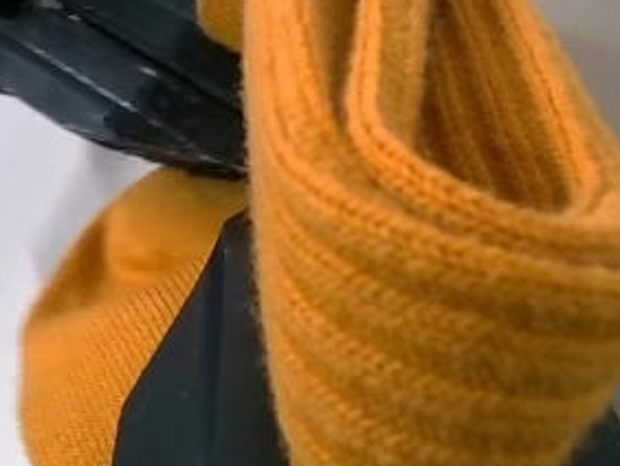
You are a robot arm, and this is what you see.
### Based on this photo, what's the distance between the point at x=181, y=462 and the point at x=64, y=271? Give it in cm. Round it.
7

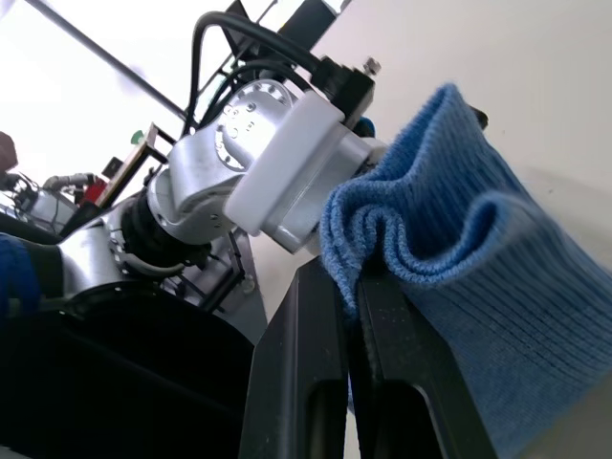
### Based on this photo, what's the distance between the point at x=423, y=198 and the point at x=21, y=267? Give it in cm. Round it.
29

